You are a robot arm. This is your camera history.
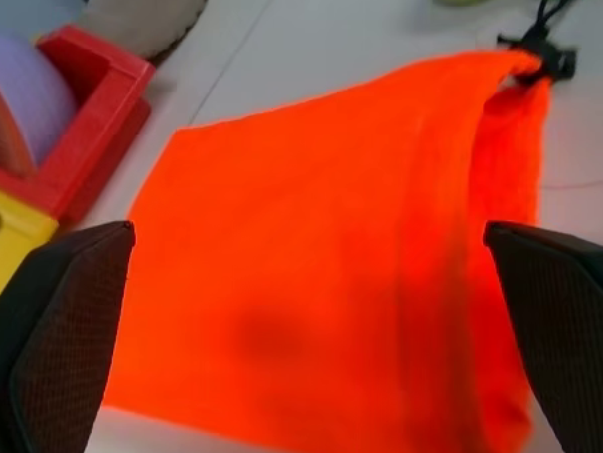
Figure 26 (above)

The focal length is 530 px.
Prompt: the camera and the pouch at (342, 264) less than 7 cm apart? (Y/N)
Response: N

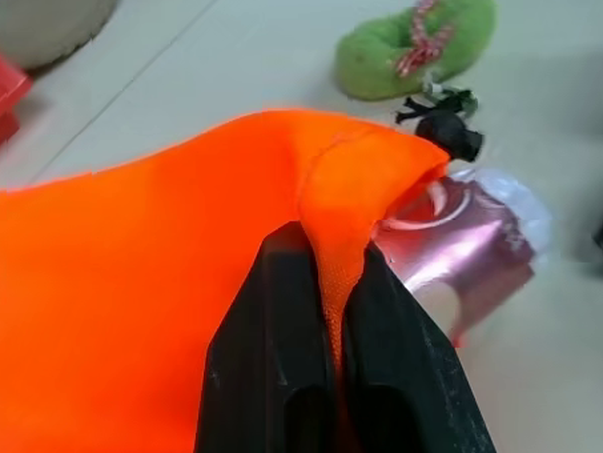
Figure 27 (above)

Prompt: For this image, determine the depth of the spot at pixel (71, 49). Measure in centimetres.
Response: Roughly 36.6 cm from the viewpoint.

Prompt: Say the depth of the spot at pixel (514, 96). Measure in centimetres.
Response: I'd estimate 21.8 cm.

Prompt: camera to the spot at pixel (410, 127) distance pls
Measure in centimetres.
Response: Roughly 22.1 cm from the viewpoint.

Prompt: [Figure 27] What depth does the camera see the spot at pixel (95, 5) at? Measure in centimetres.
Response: Around 37.8 cm.

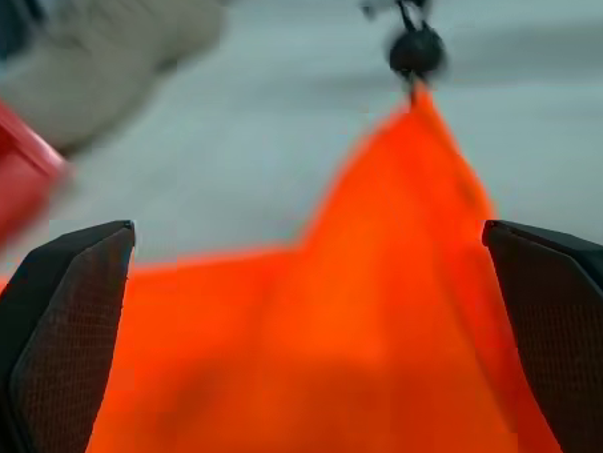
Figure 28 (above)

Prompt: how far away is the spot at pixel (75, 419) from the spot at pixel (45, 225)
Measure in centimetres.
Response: approx 26.4 cm

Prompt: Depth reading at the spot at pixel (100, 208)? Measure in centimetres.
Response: 30.8 cm, roughly.

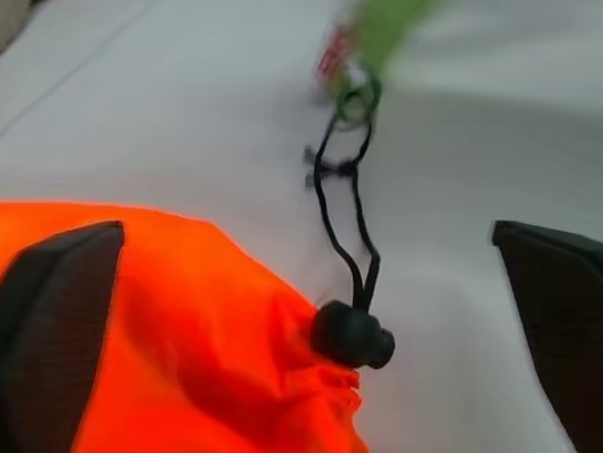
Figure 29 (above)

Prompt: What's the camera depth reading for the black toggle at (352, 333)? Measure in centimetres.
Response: That's 11.3 cm.

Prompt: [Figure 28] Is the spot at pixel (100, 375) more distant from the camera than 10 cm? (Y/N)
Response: N

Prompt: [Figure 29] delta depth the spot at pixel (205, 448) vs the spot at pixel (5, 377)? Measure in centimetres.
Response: Looks like 5.1 cm.

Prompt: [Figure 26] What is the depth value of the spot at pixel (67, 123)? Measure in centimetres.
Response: Looks like 33.0 cm.

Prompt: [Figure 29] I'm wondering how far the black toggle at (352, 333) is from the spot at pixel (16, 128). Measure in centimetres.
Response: Somewhere around 24.7 cm.

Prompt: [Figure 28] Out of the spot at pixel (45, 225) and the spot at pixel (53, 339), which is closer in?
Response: The spot at pixel (53, 339), by the look of it.

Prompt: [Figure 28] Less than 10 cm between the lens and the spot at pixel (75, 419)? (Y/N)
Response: Y

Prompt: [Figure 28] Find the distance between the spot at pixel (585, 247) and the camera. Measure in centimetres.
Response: About 8.1 cm from the camera.

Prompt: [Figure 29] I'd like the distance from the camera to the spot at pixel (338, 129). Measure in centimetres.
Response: About 21.8 cm.

